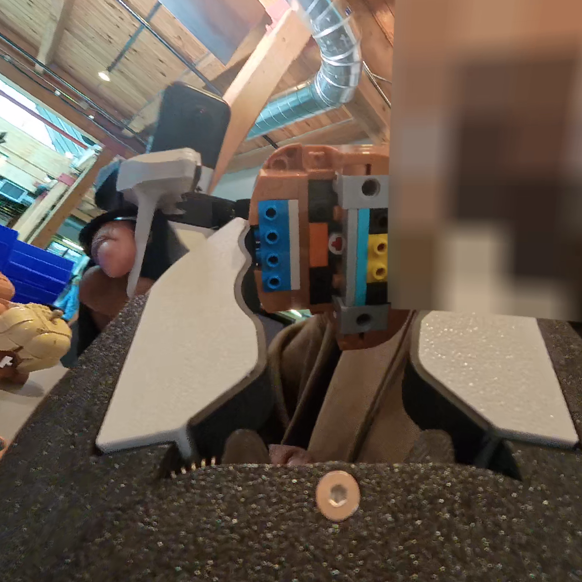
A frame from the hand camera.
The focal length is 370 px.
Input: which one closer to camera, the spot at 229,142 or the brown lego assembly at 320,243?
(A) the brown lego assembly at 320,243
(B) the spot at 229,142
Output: A
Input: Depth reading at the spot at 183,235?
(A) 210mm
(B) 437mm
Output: A
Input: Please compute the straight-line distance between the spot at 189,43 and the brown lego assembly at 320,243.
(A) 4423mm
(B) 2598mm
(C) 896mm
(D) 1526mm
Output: A
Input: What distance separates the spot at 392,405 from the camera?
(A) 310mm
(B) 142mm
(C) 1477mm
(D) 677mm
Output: A
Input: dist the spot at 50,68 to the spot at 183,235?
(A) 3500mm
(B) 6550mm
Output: B
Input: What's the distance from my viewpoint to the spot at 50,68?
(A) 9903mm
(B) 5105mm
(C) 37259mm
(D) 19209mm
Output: B
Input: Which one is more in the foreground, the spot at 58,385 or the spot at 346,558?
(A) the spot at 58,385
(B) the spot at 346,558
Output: B
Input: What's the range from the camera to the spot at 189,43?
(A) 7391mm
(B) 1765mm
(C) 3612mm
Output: C
